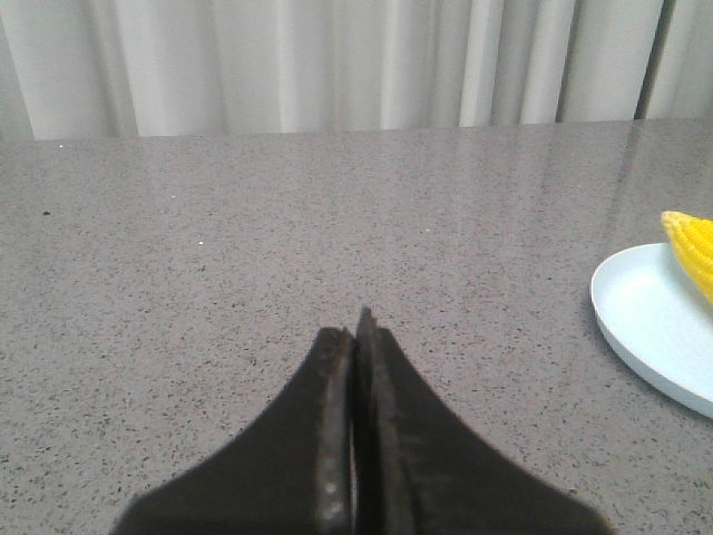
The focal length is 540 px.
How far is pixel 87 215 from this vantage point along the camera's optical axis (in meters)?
0.512

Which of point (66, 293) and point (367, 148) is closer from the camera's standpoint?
point (66, 293)

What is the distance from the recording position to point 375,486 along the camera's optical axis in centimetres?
8.1

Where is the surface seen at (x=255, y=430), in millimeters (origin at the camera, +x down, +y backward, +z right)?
(27, -78, -14)

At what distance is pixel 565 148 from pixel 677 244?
0.285 m

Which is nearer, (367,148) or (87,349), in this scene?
(87,349)

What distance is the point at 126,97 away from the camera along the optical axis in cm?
68.1

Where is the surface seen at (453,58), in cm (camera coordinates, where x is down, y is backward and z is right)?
(-23.7, -70.6, 12.4)

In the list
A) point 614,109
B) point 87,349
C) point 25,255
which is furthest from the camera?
point 614,109

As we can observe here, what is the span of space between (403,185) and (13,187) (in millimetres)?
402

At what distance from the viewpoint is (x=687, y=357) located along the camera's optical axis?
0.341 m

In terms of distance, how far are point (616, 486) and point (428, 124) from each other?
1.826ft

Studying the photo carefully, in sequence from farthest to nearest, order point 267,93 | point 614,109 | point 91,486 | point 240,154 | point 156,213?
point 614,109 > point 267,93 > point 240,154 > point 156,213 > point 91,486

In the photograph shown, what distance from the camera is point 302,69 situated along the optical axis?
67.5 cm

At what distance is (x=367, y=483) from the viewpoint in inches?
3.47

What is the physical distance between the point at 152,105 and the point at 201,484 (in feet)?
2.240

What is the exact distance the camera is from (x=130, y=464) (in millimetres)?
278

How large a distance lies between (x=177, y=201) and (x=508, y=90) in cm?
45.7

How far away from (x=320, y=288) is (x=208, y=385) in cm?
11.6

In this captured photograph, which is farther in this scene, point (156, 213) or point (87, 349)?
point (156, 213)

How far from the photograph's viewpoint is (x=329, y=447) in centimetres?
7.3

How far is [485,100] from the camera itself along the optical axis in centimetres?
72.7

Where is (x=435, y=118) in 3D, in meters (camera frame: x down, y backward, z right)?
(-0.169, -0.745, 0.106)
